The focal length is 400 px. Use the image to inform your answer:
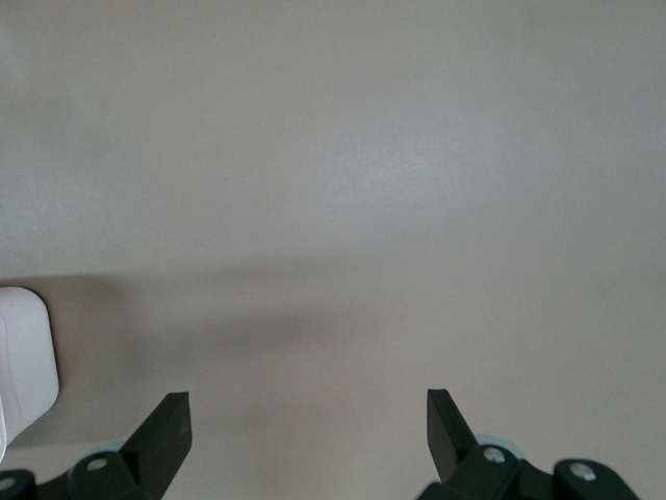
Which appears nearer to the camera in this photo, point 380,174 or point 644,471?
point 380,174

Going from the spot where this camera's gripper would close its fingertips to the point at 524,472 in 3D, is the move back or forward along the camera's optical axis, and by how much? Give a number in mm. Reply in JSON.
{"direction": "back", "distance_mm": 62}

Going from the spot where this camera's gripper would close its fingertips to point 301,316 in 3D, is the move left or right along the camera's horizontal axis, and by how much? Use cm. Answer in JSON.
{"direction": "left", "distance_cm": 3.9}

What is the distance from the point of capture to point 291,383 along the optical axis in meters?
0.601

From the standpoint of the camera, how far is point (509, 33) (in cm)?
54.6

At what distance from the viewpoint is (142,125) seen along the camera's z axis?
0.566 m

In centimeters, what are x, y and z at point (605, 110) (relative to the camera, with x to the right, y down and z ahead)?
(37.5, -19.6, 55.5)

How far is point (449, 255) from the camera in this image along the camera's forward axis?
579 mm

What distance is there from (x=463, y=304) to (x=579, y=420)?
0.253 metres

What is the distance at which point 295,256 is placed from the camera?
58.2 centimetres

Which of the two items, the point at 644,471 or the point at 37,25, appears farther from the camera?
the point at 644,471

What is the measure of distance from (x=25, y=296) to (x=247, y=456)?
39.4 centimetres

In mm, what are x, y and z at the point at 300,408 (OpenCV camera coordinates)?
(-53, 237, 605)

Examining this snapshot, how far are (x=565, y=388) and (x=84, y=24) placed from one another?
864 mm

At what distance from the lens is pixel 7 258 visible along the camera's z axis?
1.926 ft

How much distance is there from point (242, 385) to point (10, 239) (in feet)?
1.320

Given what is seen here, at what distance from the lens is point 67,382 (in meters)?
0.604

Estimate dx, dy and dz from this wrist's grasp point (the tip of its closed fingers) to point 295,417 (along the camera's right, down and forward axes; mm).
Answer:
(-50, 190, 443)

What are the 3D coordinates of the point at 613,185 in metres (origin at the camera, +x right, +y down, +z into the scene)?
(0.393, -0.093, 0.565)

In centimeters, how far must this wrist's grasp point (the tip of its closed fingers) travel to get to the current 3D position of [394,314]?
43.7

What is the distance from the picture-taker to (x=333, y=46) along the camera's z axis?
0.551 metres

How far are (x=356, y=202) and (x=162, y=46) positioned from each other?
345 mm

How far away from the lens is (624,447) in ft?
1.978

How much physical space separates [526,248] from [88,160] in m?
0.639
